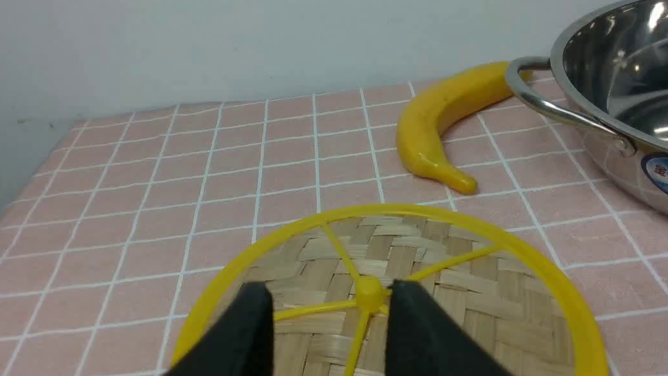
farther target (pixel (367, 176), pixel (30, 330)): Pixel (367, 176).
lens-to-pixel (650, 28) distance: 18.0 inches.
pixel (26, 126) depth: 24.4 inches.
